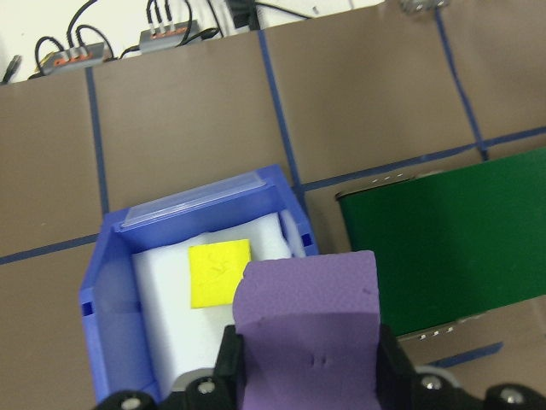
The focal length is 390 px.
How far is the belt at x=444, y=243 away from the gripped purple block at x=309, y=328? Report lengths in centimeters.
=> Just about 31.6 centimeters.
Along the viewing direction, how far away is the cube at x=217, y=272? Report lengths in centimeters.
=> That's 38.1 centimeters.
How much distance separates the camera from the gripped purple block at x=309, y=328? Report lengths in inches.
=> It's about 5.4 inches away.
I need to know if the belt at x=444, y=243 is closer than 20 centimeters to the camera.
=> no
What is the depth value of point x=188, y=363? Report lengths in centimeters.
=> Maybe 41.0 centimeters.
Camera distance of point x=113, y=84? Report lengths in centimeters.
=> Roughly 54.0 centimeters.
